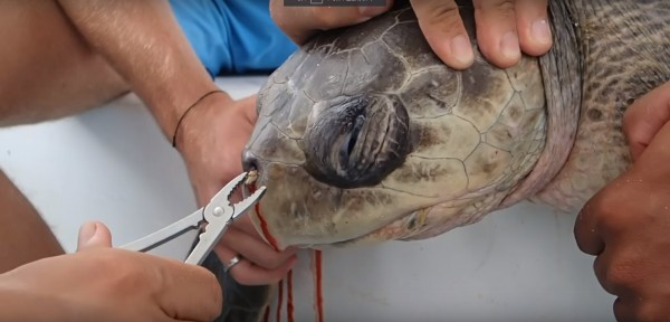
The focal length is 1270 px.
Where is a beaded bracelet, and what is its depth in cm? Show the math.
Pixel: (188, 111)
Endpoints: (172, 147), (214, 90)
Apparent span = √((214 − 172)² + (147 − 90)²) = 71 px
Real span ≈ 5.4 cm
Depth = focal length × real span ÷ apparent span = 1270 × 5.4 ÷ 71 = 96.6 cm
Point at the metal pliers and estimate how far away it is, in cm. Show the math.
Pixel: (202, 216)
Endpoints: (123, 248), (265, 188)
Apparent span = √((265 − 123)² + (248 − 188)²) = 154 px
Real span ≈ 8.7 cm
Depth = focal length × real span ÷ apparent span = 1270 × 8.7 ÷ 154 = 71.7 cm
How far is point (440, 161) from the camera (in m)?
0.71
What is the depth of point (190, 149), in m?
0.94
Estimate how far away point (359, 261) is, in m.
0.96
